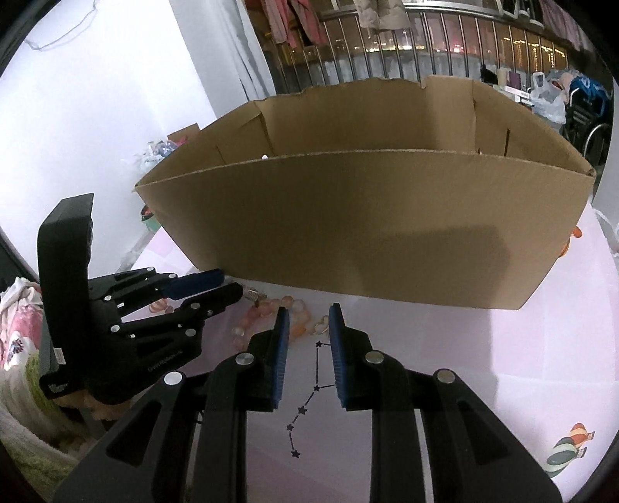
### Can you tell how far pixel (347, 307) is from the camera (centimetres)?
16.2 centimetres

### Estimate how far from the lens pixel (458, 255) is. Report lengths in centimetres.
10.1 centimetres

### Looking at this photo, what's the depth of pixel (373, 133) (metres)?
0.249 metres

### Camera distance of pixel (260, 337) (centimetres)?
9.4 centimetres

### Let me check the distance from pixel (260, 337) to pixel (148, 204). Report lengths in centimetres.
15.2 centimetres

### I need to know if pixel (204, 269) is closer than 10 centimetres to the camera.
No

